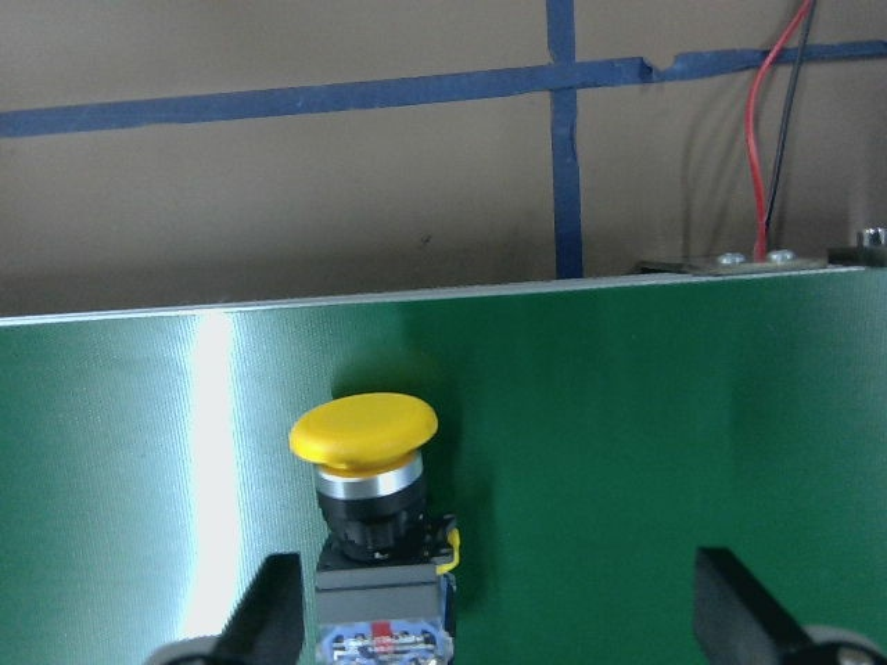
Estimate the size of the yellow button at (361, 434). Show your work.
Real size ~ 3.8 cm
Edges: (290, 434), (433, 434)
Size in pixels = 433 - 290 = 143 px
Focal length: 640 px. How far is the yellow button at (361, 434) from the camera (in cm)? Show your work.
Depth = focal length * real size / size in pixels = 640 * 3.8 / 143 = 17.0 cm
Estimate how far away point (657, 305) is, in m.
0.185
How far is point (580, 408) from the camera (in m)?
0.190
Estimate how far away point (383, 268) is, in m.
0.255
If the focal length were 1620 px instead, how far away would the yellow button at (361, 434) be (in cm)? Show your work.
Depth = focal length * real size / size in pixels = 1620 * 3.8 / 143 = 43.0 cm
